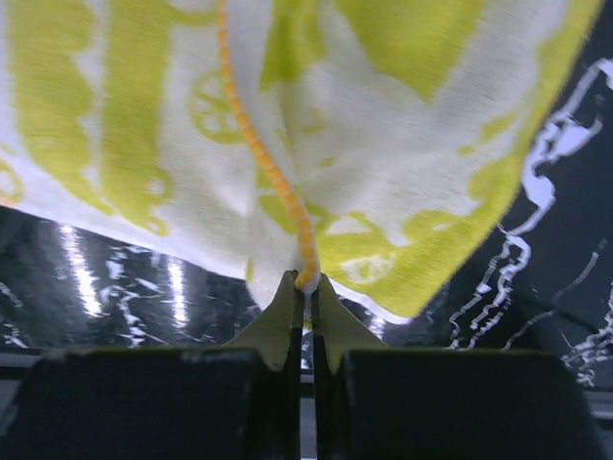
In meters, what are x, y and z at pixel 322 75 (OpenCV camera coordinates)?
(0.006, -0.057, 0.141)

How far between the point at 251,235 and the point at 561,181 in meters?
0.151

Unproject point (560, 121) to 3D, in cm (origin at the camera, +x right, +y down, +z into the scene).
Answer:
(10.8, -4.6, 16.0)

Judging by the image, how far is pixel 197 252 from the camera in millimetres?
195

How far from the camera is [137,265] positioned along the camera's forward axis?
0.210 meters

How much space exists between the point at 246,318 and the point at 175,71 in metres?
0.153

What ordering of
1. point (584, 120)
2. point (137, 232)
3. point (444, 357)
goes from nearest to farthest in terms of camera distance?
1. point (444, 357)
2. point (584, 120)
3. point (137, 232)

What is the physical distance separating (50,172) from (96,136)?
1.21 inches

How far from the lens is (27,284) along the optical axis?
0.721ft

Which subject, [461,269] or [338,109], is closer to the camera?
[338,109]

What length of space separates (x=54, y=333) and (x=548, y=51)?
12.11 inches

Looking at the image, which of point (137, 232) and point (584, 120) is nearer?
point (584, 120)

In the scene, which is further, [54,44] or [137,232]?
[137,232]

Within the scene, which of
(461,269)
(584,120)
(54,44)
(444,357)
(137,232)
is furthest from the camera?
(461,269)

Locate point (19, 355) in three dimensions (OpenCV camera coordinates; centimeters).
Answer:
(-20.0, 8.7, 26.5)

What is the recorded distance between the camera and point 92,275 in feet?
0.708

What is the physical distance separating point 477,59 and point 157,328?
23.1 cm

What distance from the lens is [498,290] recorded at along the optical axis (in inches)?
8.99

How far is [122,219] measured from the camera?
18.3 cm

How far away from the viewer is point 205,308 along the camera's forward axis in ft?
0.771

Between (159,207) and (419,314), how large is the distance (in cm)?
16.7

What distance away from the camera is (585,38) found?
13.9cm

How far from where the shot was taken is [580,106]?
15.6 cm
